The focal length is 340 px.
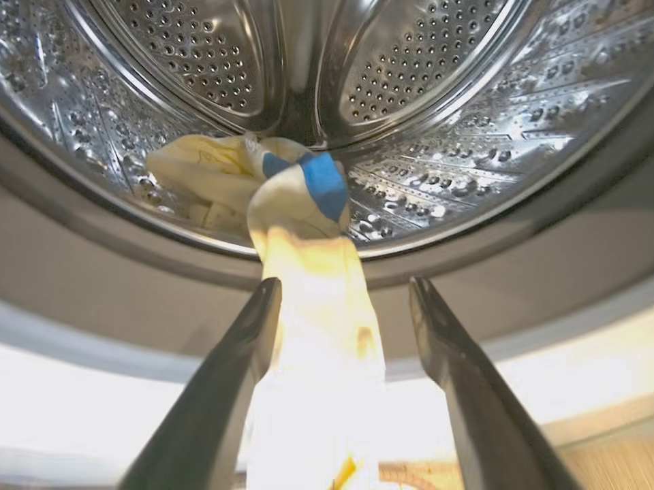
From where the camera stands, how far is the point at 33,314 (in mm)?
129

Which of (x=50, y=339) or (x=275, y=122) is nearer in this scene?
(x=50, y=339)

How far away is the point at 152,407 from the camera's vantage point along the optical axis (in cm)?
17.9

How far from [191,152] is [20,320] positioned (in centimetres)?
21.4

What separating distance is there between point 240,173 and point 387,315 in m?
0.19

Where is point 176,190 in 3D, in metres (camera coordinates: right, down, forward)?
(-0.127, -0.046, 0.289)

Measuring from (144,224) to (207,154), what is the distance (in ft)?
0.42

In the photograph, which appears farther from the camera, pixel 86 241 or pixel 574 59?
pixel 574 59

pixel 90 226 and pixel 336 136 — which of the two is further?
pixel 336 136

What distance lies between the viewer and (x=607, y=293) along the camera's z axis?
13.1cm

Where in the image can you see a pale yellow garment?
[314,320]

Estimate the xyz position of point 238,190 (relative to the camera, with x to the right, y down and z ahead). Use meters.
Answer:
(-0.074, -0.046, 0.286)

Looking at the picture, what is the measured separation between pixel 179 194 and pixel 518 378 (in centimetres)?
28.1

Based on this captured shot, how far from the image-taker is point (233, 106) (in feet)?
1.36

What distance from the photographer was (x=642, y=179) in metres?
0.13

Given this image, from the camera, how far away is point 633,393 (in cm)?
17.7

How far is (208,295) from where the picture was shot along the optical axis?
0.19m

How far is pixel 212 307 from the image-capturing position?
18.9 centimetres
